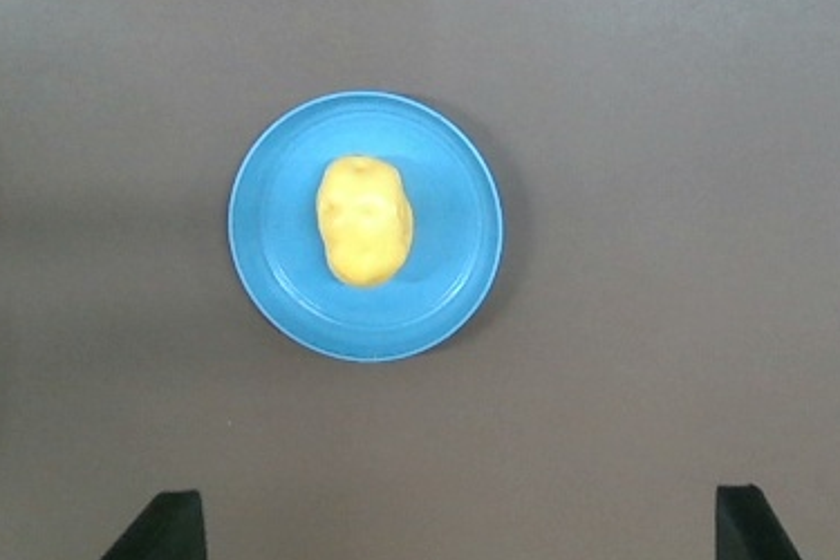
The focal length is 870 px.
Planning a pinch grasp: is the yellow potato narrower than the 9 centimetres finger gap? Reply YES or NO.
YES
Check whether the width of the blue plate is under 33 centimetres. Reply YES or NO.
YES
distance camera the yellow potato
58.0 centimetres
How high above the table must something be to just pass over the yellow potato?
6.1 centimetres
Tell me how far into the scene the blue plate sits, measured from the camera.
63.4 centimetres
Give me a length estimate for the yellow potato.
9.0 centimetres
